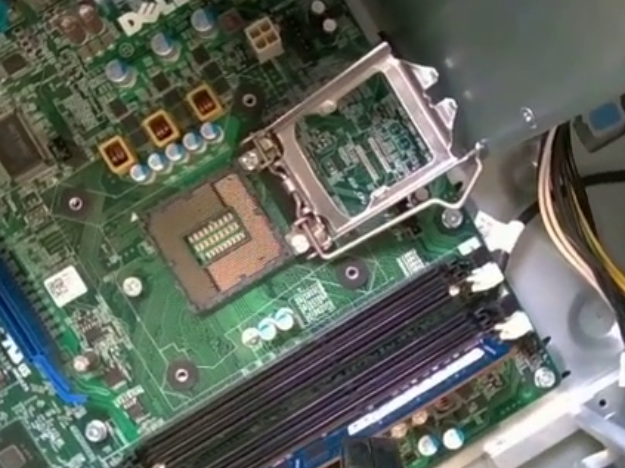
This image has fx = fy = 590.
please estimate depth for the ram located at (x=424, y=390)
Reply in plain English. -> 7.5 inches.
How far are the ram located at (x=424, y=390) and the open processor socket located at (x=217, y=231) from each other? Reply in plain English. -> Roughly 3.7 inches in a straight line.
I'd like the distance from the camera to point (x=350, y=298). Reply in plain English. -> Around 8.6 inches.
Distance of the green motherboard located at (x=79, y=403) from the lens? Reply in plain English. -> Its depth is about 8.5 inches.
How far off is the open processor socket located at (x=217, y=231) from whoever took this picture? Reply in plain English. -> That's 8.6 inches.
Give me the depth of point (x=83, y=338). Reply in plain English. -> Depth: 8.5 inches.
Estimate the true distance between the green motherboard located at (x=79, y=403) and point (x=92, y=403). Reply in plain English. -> Approximately 0.2 inches.
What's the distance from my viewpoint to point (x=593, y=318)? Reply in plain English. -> About 9.1 inches from the camera.
